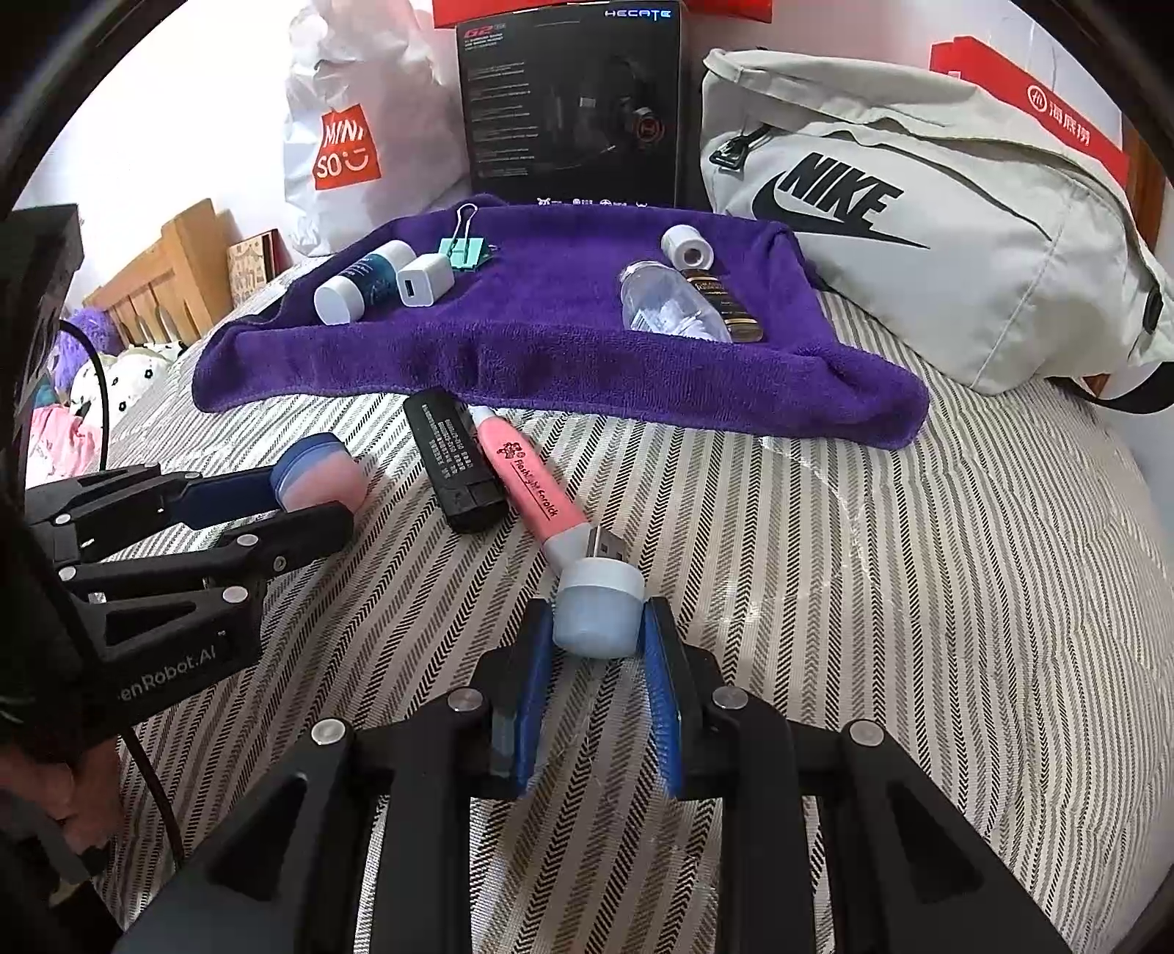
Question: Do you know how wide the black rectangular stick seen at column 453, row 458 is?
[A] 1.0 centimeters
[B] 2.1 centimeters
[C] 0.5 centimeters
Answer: B

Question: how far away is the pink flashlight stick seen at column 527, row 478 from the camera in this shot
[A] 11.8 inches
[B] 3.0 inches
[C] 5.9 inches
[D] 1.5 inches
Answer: C

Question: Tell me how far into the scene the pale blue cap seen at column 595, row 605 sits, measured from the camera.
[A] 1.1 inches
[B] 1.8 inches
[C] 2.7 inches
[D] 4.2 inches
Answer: D

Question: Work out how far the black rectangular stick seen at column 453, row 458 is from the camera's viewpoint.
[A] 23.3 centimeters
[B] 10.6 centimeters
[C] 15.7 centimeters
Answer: C

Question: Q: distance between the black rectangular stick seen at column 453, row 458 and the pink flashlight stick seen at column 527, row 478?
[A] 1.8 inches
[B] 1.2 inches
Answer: B

